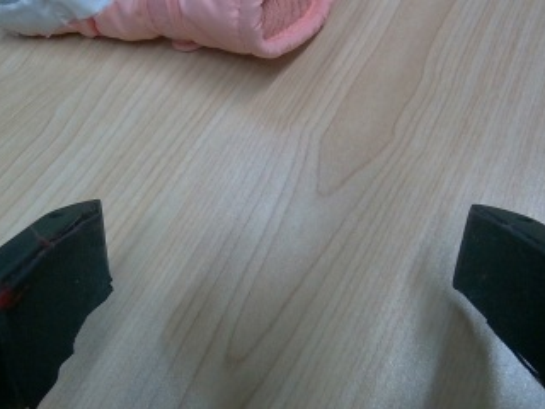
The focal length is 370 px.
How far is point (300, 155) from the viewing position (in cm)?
13.4

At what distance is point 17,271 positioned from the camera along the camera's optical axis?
58 mm

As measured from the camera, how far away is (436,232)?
0.113m

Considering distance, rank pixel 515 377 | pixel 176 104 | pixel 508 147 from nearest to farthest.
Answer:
1. pixel 515 377
2. pixel 508 147
3. pixel 176 104

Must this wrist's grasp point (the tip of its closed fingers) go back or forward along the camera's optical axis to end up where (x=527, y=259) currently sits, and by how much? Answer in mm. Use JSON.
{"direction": "back", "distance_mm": 42}

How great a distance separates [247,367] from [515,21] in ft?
0.538

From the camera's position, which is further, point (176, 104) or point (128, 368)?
point (176, 104)

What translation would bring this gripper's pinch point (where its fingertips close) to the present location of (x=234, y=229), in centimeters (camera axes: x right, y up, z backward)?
(-1.5, -0.1, -0.9)

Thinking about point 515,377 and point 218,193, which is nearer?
point 515,377

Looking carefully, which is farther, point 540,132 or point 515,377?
point 540,132

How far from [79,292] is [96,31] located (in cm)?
16.2

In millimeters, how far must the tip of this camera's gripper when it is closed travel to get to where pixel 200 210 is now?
31

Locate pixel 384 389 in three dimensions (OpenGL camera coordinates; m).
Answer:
(0.028, -0.046, -0.094)

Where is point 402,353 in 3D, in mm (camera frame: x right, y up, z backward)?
(34, -39, -98)

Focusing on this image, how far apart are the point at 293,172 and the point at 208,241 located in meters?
0.038

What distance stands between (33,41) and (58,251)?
7.51 inches

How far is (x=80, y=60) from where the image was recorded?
184mm

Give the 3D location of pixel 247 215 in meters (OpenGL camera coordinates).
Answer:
(-0.009, -0.004, -0.125)

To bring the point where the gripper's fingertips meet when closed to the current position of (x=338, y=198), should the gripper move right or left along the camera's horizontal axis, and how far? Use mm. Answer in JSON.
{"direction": "right", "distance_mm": 20}

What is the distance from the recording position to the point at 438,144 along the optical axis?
0.422 ft

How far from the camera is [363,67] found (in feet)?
0.497

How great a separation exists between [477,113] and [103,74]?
0.163 m

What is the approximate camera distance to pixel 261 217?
12.4 cm

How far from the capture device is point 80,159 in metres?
0.149

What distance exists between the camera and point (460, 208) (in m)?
0.116

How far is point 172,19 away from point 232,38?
31mm

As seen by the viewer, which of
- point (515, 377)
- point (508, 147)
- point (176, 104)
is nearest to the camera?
point (515, 377)
